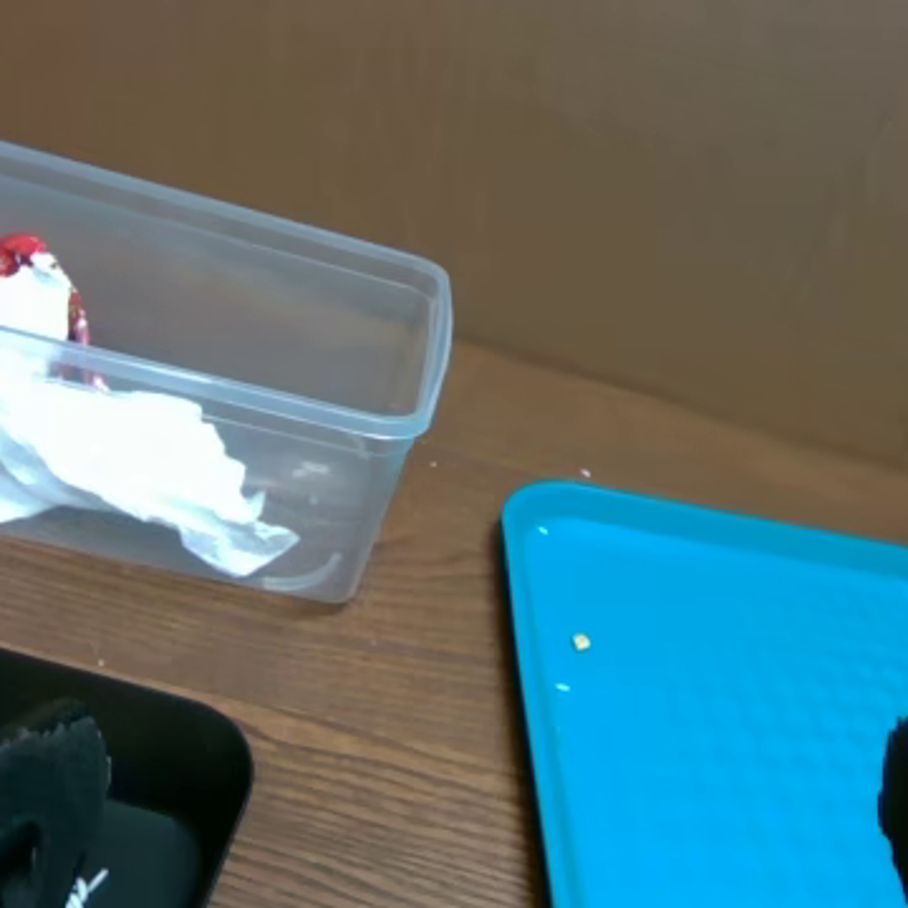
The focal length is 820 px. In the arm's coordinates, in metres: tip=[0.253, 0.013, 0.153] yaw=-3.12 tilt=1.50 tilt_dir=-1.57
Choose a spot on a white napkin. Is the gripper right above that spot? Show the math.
White napkin: pixel (26, 442)
Spot straight below the gripper: below the picture
Offset right in the picture ≈ -0.149 m
Offset up in the picture ≈ 0.200 m
Picture right, in the arm's axes = (cos(yaw), sin(yaw)) = (cos(-3.12), sin(-3.12)) = (-1.000, -0.022)
Picture up, in the arm's axes = (-sin(yaw), cos(yaw)) = (0.022, -1.000)
Move = offset right × picture right + offset up × picture up = -0.149 × (-1.000, -0.022) + 0.200 × (0.022, -1.000) = (0.153, -0.197) m
Target = tip + move = (0.253, 0.013) + (0.153, -0.197) = (0.406, -0.184) m
Length of the move = √(0.153² + (-0.197)²) = 0.249 m
Lined up (within 0.02 m)? 0.249 ≥ 0.02, so no
